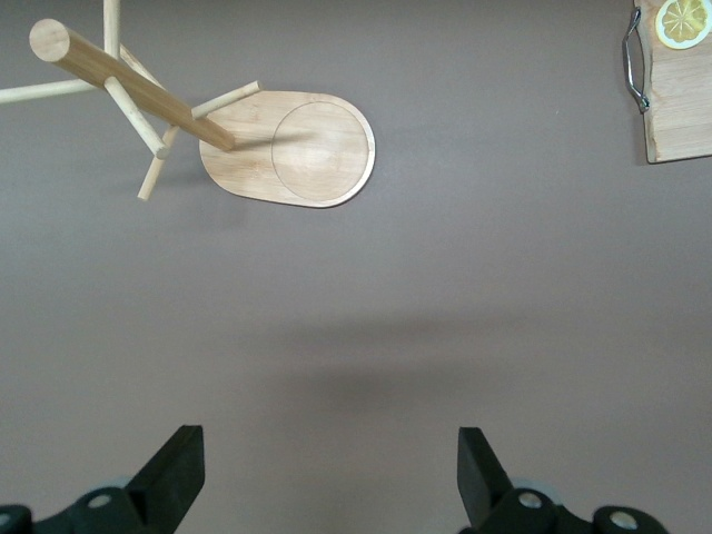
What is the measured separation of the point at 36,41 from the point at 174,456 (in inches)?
10.45

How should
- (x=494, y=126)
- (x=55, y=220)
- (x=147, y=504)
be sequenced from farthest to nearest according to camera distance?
(x=55, y=220), (x=494, y=126), (x=147, y=504)

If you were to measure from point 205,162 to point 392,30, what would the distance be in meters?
0.28

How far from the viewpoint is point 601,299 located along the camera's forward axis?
0.53 metres

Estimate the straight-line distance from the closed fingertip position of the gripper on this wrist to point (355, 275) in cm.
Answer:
38.5

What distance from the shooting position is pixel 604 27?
49.8cm

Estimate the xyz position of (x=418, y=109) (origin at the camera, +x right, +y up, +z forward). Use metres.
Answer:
(0.072, 0.197, 0.521)

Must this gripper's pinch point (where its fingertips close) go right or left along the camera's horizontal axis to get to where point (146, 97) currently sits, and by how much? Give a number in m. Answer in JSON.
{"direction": "left", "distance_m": 0.158}

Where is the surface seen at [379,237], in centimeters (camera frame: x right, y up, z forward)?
(2.5, 4.3, 53.8)

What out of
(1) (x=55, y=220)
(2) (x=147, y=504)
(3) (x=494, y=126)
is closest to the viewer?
(2) (x=147, y=504)

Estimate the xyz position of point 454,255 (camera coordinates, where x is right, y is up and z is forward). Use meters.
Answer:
(0.118, 0.021, 0.534)

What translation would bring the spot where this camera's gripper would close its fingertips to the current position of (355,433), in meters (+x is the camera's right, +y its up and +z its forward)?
(0.005, -0.149, 0.399)

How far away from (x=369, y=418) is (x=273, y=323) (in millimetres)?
177

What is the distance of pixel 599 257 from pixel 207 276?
0.49 meters

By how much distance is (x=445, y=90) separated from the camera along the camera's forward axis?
0.52m

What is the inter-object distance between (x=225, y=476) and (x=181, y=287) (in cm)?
26.3

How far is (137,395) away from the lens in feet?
1.89

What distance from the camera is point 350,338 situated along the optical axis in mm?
552

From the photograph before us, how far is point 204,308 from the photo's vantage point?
0.56m

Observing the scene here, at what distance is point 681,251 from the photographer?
516 millimetres

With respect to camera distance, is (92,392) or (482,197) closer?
(482,197)

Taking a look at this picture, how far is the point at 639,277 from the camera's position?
0.52 meters

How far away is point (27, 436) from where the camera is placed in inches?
23.31

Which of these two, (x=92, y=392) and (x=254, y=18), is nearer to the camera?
(x=254, y=18)

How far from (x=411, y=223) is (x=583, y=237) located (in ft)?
0.69

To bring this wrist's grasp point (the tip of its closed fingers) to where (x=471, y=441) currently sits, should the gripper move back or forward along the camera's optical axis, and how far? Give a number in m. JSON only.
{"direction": "back", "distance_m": 0.027}
